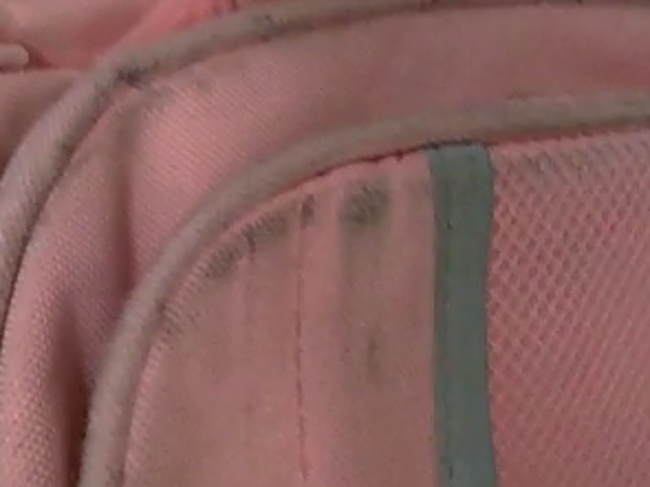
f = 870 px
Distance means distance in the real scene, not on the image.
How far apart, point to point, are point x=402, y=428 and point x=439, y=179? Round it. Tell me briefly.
Roughly 3 cm in a straight line.
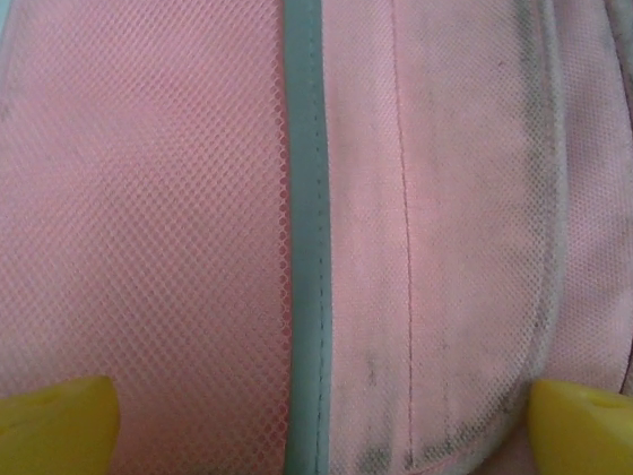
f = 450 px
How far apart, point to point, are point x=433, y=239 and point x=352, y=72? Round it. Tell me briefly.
Roughly 5 cm in a straight line.
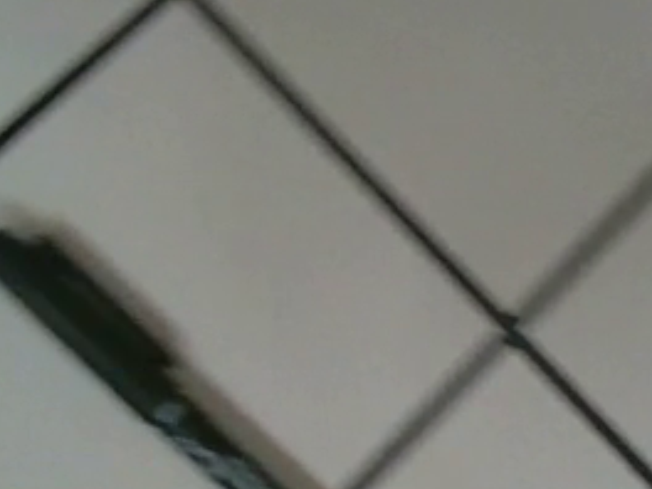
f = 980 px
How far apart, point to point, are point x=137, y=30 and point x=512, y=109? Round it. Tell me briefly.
Roughly 8 cm in a straight line.
